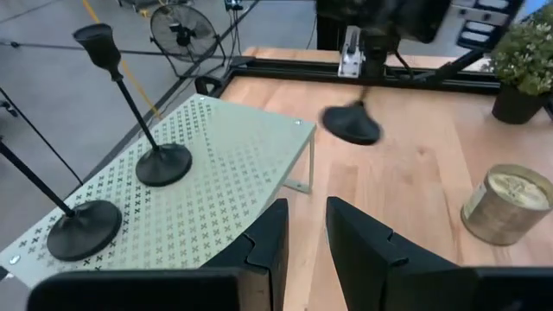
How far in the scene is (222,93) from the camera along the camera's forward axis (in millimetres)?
712

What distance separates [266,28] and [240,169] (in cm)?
317.8

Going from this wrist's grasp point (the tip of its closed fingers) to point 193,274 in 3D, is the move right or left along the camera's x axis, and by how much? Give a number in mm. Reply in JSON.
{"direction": "left", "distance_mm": 21}

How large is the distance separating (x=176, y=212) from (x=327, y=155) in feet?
1.045

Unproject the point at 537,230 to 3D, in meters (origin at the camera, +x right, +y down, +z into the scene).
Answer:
(0.373, 0.103, 0.400)

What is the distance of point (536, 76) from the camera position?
462 millimetres

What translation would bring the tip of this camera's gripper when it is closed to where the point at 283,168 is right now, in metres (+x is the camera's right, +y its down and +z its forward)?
(-0.004, -0.008, 0.224)

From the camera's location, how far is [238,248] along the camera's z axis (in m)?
0.066

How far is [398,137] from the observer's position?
56.0cm

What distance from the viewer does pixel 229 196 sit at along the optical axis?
30.7cm

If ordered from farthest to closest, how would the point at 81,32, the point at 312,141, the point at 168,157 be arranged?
the point at 312,141, the point at 168,157, the point at 81,32

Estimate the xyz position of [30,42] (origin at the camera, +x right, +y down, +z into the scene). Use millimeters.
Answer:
(-2976, -1394, 3324)

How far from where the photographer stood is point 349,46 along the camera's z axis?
80.2cm

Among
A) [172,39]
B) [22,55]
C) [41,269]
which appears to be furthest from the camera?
[22,55]

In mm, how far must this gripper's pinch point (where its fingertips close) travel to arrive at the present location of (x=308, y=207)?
352

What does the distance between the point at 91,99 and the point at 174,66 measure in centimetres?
78.8

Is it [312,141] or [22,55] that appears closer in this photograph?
[312,141]

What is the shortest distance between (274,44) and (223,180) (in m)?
2.784

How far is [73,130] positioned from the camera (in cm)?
207.5

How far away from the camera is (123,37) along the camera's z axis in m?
3.312

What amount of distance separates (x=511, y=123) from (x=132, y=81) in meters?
2.548

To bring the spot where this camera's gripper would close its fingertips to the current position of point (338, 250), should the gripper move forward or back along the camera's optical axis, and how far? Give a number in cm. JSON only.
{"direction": "back", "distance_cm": 1.9}

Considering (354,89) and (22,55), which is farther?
(22,55)

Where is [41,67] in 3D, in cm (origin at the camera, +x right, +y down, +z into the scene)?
(-244.5, -93.7, 284.6)

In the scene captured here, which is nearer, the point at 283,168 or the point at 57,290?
the point at 57,290

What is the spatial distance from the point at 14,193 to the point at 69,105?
0.930 m

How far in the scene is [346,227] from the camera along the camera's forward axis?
0.268 ft
